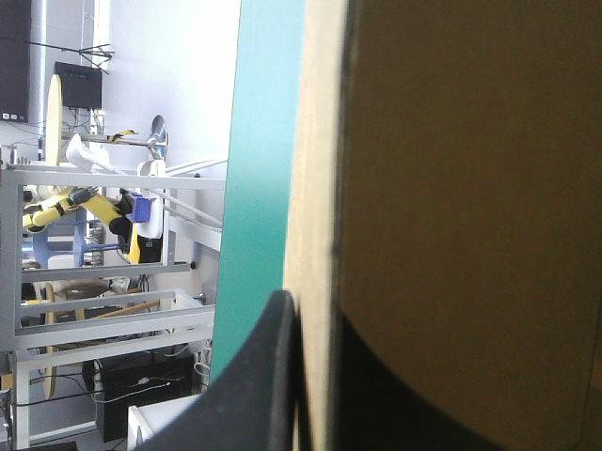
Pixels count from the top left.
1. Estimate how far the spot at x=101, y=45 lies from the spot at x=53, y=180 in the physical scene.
Approx. 3.52 metres.
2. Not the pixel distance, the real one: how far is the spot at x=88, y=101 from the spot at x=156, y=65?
Approx. 1.10 metres.
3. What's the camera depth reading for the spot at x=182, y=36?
Approx. 3.57 metres.
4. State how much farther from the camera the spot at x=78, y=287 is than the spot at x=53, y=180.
Approx. 1.86 metres.
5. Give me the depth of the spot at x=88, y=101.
Approx. 4.67 metres.
